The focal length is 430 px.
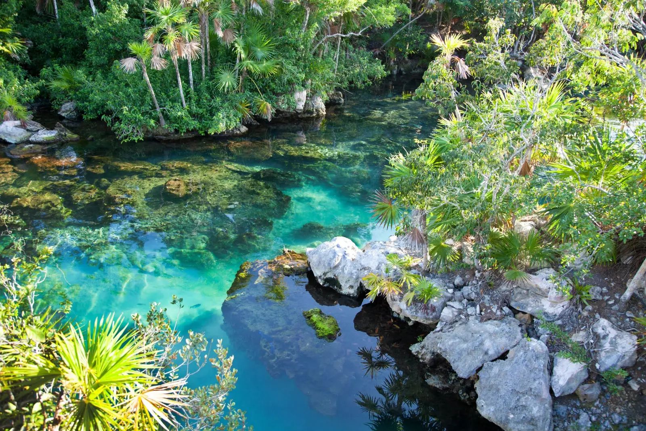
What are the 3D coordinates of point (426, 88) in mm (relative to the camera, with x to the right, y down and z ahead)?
(2358, -2898, 9750)

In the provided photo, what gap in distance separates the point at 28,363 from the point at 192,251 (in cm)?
801

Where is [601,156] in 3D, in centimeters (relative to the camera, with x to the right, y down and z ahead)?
(467, -99, 714)

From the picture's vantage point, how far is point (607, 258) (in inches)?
290

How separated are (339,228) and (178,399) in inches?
292

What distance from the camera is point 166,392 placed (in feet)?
15.3

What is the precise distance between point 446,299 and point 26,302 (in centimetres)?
785

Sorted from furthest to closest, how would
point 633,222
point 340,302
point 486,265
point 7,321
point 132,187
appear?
1. point 132,187
2. point 340,302
3. point 486,265
4. point 633,222
5. point 7,321

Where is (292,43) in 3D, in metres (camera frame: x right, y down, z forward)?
(-1.43, -8.06, 20.03)

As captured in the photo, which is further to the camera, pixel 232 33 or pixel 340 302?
pixel 232 33

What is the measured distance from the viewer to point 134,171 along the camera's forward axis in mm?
16500

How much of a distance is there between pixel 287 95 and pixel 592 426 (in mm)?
17630

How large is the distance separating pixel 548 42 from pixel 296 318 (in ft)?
26.2

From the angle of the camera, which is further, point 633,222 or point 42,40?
point 42,40

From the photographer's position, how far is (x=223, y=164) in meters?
17.6

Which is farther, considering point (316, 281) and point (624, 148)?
point (316, 281)

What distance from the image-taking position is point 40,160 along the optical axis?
16.9 m

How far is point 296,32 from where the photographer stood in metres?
19.8

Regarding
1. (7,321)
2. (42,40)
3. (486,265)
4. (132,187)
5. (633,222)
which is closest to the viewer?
(7,321)

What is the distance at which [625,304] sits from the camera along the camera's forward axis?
24.7 ft

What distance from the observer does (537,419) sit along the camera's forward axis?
6.77 meters

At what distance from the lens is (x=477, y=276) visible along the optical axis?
9023 millimetres

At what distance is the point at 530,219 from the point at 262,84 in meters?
14.3
